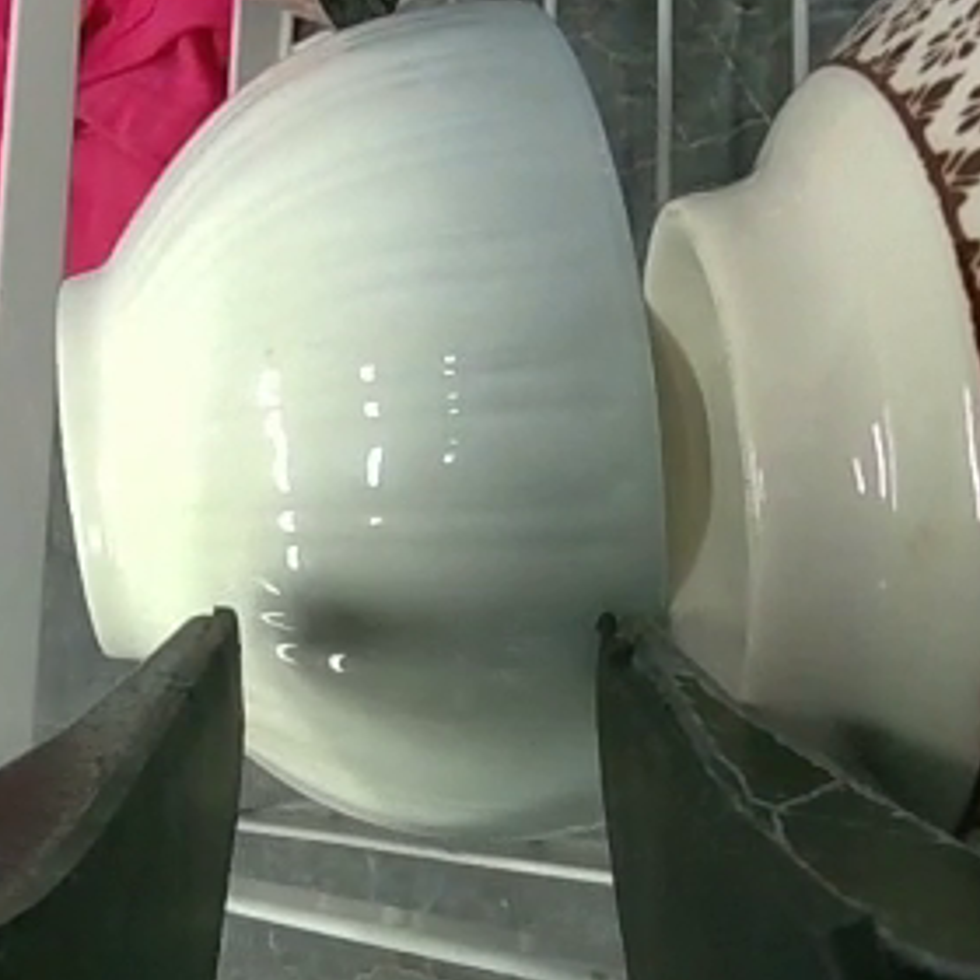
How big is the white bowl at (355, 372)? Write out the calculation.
Physical size: about 9.2 cm
Edge pixels: (329, 36), (390, 825)
Apparent size = sqrt((390 - 329)^2 + (825 - 36)^2) = 791 px
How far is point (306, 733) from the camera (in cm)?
15.6
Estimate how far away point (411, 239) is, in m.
0.143
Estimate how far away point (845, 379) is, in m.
0.103
